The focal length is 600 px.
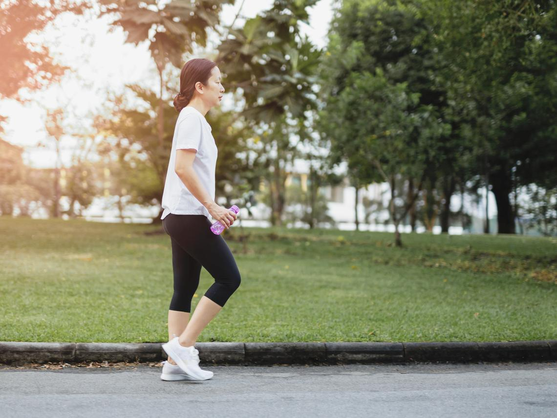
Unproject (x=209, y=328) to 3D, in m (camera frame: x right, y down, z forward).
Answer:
(-0.69, 1.18, 5.99)

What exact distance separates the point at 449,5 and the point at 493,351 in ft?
36.4

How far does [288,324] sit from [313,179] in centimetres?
3347

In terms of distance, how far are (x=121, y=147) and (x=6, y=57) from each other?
6767mm

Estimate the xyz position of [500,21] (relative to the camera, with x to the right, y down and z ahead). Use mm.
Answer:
(4564, -3856, 12406)

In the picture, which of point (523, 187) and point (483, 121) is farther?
point (523, 187)

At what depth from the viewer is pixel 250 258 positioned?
14000mm

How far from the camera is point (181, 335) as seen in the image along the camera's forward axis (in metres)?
4.38

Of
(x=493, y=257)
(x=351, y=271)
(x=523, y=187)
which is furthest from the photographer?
(x=523, y=187)

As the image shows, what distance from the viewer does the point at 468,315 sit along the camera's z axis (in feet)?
23.9

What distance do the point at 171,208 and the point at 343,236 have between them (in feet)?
60.6

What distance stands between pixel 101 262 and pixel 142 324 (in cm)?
608

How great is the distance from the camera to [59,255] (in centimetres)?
1250

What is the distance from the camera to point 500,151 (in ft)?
88.1

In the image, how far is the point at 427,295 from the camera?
29.6 ft

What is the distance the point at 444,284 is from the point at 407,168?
23.3 feet

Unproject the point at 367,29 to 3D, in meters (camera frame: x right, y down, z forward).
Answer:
(3.55, -7.17, 24.06)

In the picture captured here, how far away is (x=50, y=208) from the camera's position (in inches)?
1748

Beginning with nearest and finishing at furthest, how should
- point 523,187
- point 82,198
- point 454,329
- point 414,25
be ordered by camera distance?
point 454,329
point 414,25
point 523,187
point 82,198

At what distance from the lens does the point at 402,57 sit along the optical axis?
24156 mm

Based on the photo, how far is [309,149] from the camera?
35.1m

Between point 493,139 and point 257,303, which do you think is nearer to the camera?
point 257,303
